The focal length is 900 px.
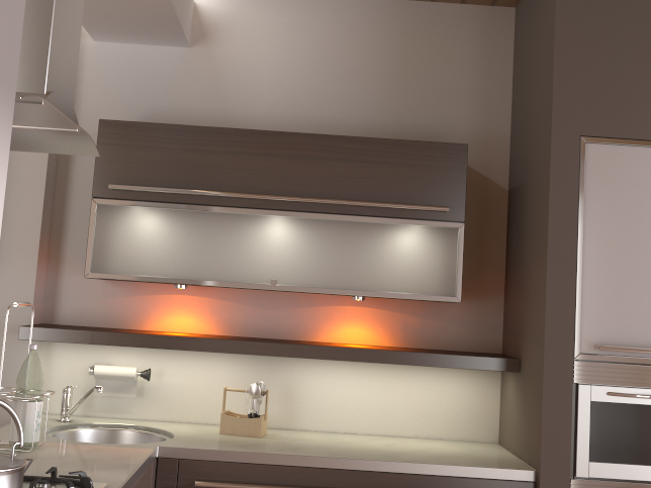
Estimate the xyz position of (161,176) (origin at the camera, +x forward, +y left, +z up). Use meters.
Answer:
(3.33, 0.61, 0.25)

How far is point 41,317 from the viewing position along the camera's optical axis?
3.59m

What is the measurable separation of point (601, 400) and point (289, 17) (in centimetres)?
193

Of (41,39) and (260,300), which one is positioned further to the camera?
(260,300)

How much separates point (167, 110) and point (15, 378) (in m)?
1.21

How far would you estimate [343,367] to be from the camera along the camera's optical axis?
143 inches

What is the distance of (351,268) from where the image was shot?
3.35 metres

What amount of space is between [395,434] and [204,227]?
1131 mm

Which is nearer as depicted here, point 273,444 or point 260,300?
point 273,444

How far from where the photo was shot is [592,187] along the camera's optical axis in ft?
10.2

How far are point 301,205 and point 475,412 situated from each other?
111 centimetres

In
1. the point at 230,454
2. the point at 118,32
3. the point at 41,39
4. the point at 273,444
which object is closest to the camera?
the point at 41,39

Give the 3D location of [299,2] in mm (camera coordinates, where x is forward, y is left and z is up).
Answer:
(3708, 108, 1014)

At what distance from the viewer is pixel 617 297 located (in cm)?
309

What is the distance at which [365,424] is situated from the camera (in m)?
3.62

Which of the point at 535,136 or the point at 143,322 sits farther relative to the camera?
the point at 143,322

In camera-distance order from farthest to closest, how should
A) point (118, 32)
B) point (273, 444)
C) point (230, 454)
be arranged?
1. point (118, 32)
2. point (273, 444)
3. point (230, 454)

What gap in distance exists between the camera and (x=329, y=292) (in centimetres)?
333

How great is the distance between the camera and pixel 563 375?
10.0 ft

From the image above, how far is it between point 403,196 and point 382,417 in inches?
35.8

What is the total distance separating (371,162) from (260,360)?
3.02 feet

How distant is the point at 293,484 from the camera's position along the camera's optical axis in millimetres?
3041

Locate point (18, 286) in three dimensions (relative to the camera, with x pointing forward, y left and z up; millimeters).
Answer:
(3449, 1184, -163)
